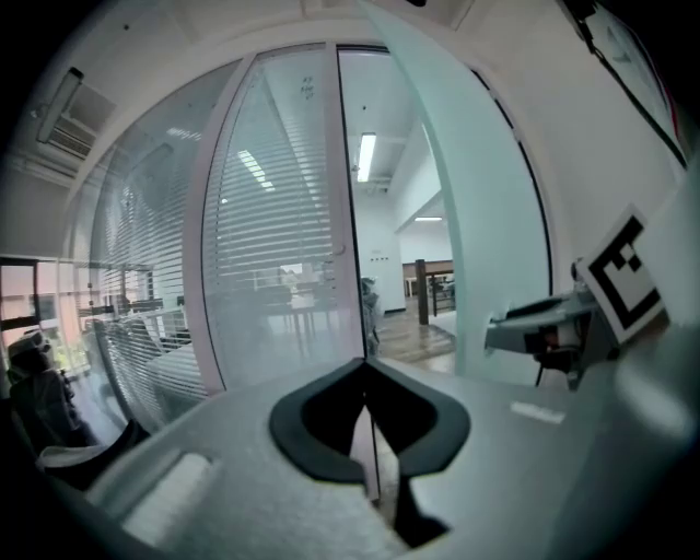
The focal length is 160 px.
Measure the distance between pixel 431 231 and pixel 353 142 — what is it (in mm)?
2601

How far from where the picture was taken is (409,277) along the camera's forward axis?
3.999 meters

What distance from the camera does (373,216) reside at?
394.3 centimetres

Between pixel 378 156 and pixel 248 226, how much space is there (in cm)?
349.0

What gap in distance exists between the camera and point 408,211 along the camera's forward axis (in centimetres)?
299.2

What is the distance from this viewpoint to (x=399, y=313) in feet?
12.597

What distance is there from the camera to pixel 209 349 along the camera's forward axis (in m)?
0.339

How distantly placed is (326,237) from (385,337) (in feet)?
7.891

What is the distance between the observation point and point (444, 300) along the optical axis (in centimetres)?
322.5

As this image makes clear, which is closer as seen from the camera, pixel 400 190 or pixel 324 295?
pixel 324 295

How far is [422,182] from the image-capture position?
224.4 cm

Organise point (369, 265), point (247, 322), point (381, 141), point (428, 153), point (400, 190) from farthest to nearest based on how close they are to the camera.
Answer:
point (369, 265) → point (400, 190) → point (381, 141) → point (428, 153) → point (247, 322)

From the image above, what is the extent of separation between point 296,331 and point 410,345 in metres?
2.095

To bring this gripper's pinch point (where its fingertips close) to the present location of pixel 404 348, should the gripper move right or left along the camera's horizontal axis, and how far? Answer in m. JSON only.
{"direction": "right", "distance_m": 0.634}

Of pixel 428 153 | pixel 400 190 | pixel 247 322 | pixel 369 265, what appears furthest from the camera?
pixel 369 265

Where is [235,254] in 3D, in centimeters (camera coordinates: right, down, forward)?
(-30.1, -5.9, 35.9)

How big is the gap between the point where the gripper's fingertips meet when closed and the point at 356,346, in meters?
0.294

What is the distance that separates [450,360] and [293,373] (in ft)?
5.837

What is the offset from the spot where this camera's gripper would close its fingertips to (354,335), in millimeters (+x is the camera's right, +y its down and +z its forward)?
(-9, 85, 271)

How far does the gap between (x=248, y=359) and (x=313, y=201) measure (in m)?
0.437

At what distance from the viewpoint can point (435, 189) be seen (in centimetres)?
196.2

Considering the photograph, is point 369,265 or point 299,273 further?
point 369,265

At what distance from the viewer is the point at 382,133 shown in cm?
228.5

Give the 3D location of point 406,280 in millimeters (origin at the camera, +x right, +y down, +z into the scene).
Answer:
(1275, 75, 4015)

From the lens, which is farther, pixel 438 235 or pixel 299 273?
pixel 438 235

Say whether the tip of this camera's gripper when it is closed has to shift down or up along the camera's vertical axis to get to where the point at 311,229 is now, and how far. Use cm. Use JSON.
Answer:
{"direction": "up", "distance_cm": 16.9}

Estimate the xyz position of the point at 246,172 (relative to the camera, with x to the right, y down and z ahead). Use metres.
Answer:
(-0.301, -0.292, 0.360)
